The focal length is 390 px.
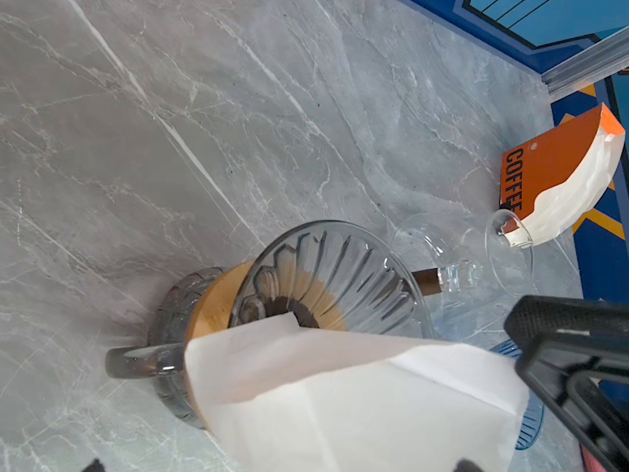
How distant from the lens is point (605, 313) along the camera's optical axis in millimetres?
141

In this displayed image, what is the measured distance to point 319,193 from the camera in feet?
1.28

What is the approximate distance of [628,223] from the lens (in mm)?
709

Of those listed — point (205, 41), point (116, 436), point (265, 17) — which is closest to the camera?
point (116, 436)

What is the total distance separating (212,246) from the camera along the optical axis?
31.1 centimetres

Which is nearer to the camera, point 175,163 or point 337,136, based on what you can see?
point 175,163

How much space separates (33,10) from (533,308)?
1.149 ft

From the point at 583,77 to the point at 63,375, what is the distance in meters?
0.91

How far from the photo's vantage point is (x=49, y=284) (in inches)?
9.37

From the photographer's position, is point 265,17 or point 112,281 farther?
point 265,17

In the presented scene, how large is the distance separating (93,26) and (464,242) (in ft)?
1.48

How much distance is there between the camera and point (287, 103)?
0.39 metres

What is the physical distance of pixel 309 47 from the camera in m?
0.42

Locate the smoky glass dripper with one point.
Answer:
[341,277]

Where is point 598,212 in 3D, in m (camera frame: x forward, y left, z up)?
(0.747, -0.504, 0.037)

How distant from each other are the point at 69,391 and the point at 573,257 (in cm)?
75.2

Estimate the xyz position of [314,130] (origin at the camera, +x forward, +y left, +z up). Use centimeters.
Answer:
(40.4, 0.3, 9.9)

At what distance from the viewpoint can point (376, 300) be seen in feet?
0.66
